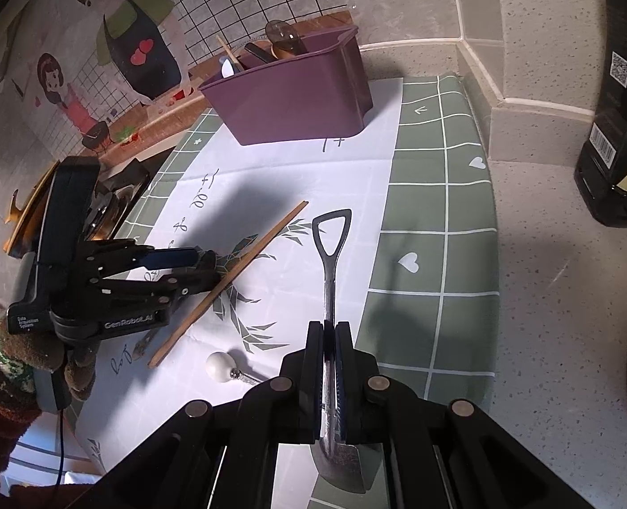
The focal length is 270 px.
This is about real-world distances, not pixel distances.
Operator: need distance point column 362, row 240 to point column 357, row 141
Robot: About 0.126 m.
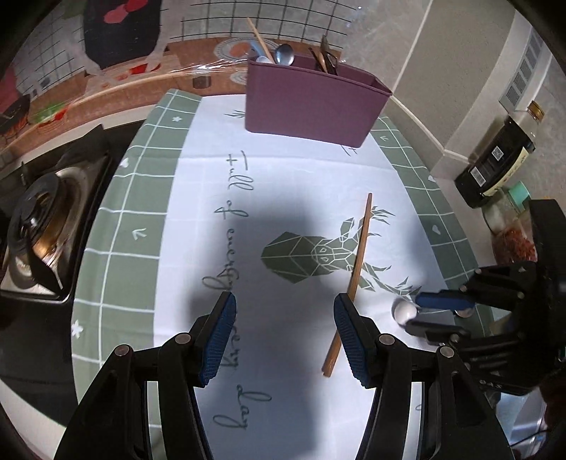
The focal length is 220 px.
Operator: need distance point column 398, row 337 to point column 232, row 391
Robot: About 0.148 m.
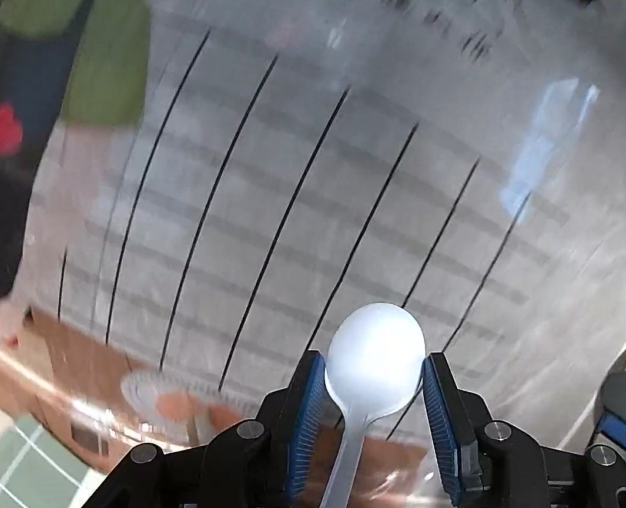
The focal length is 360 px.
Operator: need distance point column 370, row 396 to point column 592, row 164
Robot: About 0.210 m.
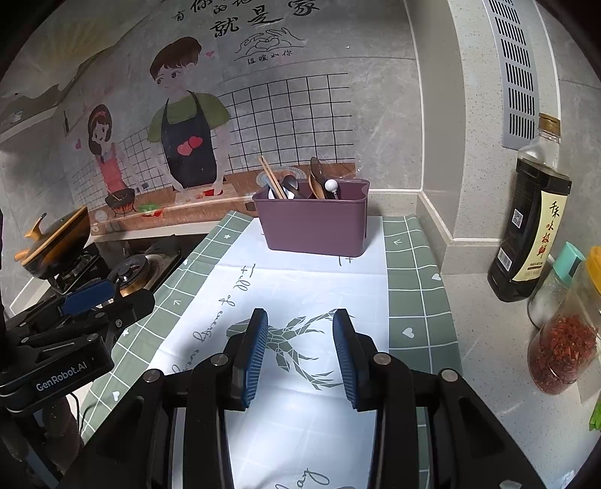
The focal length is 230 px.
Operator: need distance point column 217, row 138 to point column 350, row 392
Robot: About 0.546 m.
